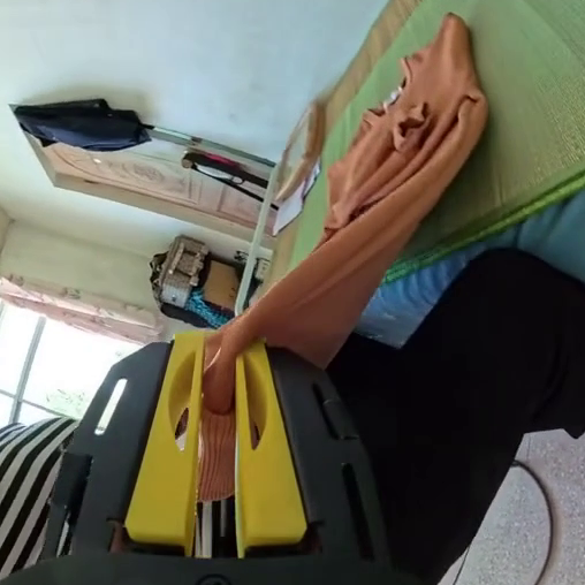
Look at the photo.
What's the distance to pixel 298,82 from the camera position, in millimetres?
Somewhere near 1201 mm.

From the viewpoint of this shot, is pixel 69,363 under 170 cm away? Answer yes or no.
no

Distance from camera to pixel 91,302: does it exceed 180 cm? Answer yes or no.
yes

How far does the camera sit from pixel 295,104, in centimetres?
It's about 131.6 cm away.

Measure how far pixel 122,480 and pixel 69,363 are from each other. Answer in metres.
I get 3.669 m.

